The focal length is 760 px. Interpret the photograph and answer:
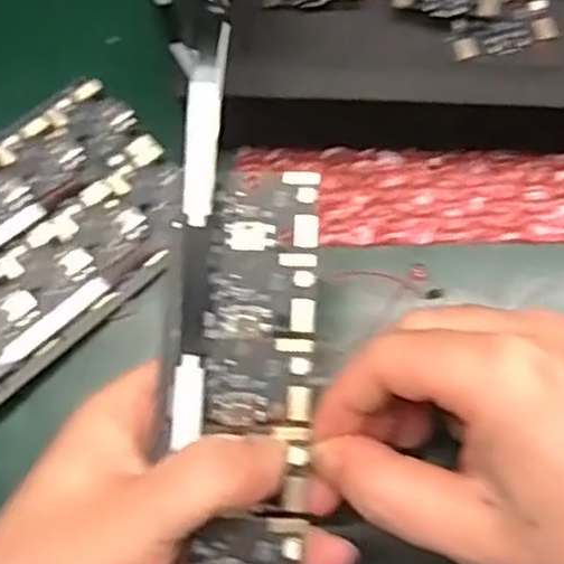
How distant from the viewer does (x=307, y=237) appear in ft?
0.677

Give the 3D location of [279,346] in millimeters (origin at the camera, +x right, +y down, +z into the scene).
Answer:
(0, 16, 205)

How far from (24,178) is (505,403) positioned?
196 millimetres

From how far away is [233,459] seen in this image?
0.193 m

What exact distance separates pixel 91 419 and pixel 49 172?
0.112 meters

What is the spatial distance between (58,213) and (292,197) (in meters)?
0.109

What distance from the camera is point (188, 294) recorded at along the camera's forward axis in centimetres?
20.4

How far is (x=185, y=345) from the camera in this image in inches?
8.06

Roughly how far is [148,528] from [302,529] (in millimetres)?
41

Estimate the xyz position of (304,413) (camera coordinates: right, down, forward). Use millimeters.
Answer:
(7, 33, 203)

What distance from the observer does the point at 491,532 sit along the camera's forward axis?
17.1 cm

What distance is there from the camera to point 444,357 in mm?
173

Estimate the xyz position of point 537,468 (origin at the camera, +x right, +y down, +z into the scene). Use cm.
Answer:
(5.5, 3.9, 16.2)

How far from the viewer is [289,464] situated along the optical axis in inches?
7.92

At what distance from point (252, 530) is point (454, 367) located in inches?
2.81

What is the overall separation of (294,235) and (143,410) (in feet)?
0.194

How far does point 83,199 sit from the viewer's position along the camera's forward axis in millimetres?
282

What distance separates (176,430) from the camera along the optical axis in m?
0.204
